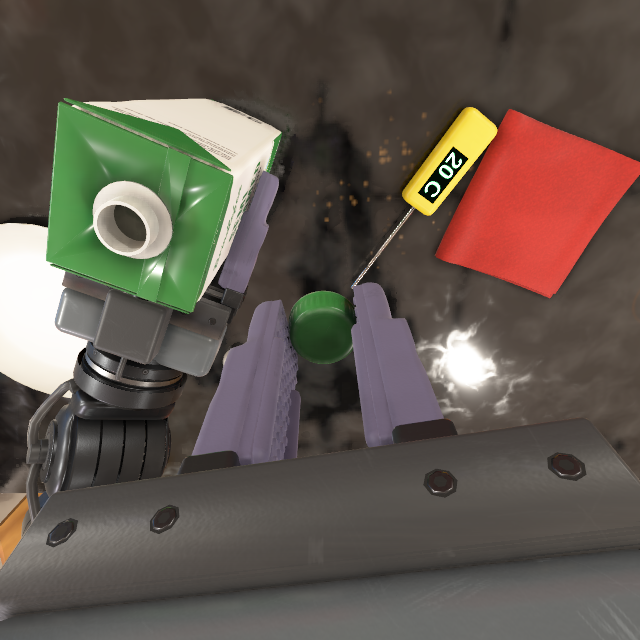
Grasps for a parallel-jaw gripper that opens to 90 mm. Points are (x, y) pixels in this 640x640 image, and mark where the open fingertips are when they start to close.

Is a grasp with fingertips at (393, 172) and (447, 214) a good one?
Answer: Yes

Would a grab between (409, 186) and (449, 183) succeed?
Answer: No

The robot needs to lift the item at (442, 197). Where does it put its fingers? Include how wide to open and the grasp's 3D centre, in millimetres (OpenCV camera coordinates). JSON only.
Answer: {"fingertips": [[382, 184], [476, 185]], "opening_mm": 87, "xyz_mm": [101, -125, 362]}

